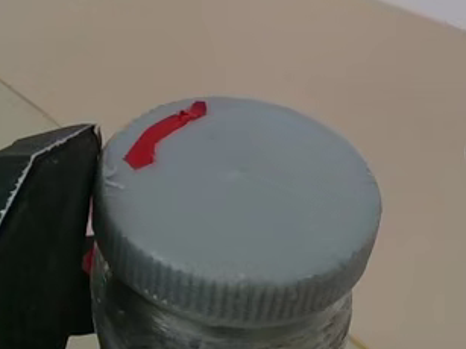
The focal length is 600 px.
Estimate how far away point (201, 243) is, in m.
0.073
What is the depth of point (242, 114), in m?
0.099
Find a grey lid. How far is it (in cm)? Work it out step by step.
Pixel: (248, 223)
Opposite edges: (97, 186), (373, 237)
Span in the image = √((373 - 97)² + (237 - 186)²) = 281 px
True span ≈ 3.9 cm
Depth = focal length × true span / span in the image = 600 × 3.9 / 281 = 8.3 cm
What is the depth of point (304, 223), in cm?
7.9
